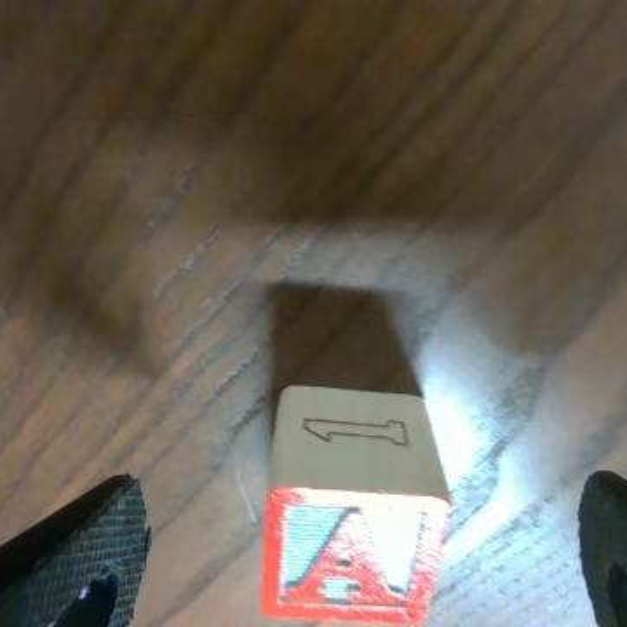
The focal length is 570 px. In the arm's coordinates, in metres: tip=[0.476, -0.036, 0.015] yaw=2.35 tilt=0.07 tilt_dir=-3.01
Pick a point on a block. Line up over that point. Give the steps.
Block: pixel (357, 498)
Where the gripper would land: (354, 518)
Error right in the picture ≈ 0.001 m
Error up in the picture ≈ 0.008 m
Picture right, in the arm's axes = (cos(yaw), sin(yaw)) = (cos(2.35), sin(2.35)) = (-0.703, 0.711)
Picture up, in the arm's axes = (-sin(yaw), cos(yaw)) = (-0.711, -0.703)
Move = error right * picture right + error up * picture up = 0.001 * (-0.703, 0.711) + 0.008 * (-0.711, -0.703) = (-0.006, -0.005) m
Goal = tip + move = (0.476, -0.036) + (-0.006, -0.005) = (0.470, -0.041) m
Length of the move = sqrt((-0.006)^2 + (-0.005)^2) = 0.008 m
Lined up before the move (within 0.02 m)? 0.008 < 0.02, so yes
